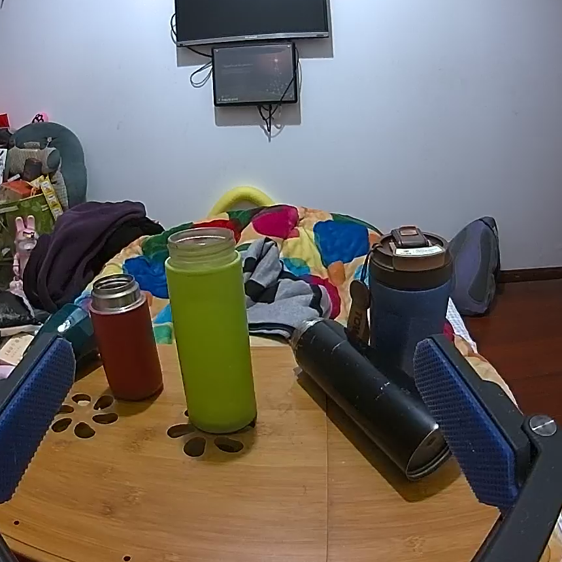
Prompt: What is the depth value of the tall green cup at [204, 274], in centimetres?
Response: 30.4 cm

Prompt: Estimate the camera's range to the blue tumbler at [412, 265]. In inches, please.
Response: 12.9 in

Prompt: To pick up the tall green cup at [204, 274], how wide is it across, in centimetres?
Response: 6.0 cm

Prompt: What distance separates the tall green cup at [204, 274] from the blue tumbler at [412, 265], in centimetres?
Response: 17.7 cm

